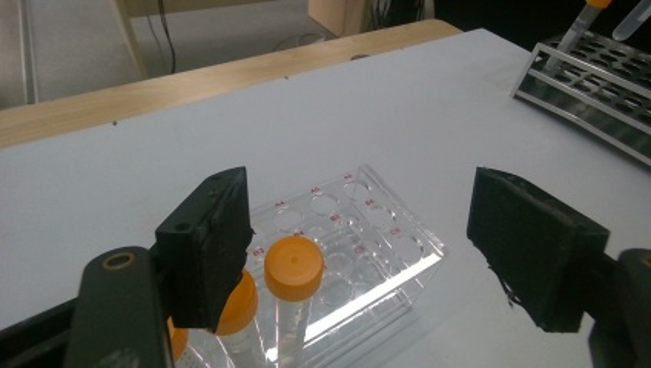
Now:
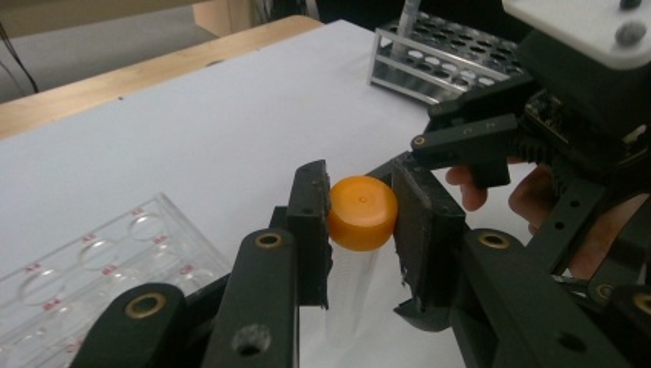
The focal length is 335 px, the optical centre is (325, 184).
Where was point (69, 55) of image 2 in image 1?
[199, 33]
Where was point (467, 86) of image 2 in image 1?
[631, 113]
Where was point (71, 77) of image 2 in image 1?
[198, 52]
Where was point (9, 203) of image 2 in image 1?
[212, 151]
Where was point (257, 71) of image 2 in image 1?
[402, 69]
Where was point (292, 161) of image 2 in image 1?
[438, 159]
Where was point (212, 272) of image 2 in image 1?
[417, 237]
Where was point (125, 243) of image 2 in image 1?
[342, 199]
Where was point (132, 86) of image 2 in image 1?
[290, 68]
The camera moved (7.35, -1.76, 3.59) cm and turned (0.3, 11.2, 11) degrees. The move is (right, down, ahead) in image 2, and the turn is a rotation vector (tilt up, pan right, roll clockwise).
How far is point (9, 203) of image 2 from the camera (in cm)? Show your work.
Same point in image 1: (212, 151)
Lens distortion: small
Without the rotation = (212, 151) rotated by (-0.3, -11.2, -11) degrees = (129, 181)
Shift in x = 129 - 9 = 120 px
Pixels from centre = 129 - 325 = -196 px
Depth = (focal length * move right - pixels from centre * move ahead) / shift = (335 * 7.35 - (-196) * 3.59) / 120 = (2462.25 - (-703.64)) / 120 = 3165.89 / 120 = 26.4 cm
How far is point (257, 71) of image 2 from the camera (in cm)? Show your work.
Same point in image 1: (402, 69)
Lens distortion: small
Without the rotation = (402, 69) rotated by (-0.3, -11.2, -11) degrees = (313, 67)
Shift in x = 313 - 257 = 56 px
Pixels from centre = 313 - 325 = -12 px
Depth = (focal length * move right - pixels from centre * move ahead) / shift = (335 * 7.35 - (-12) * 3.59) / 56 = (2462.25 - (-43.08)) / 56 = 2505.33 / 56 = 44.7 cm
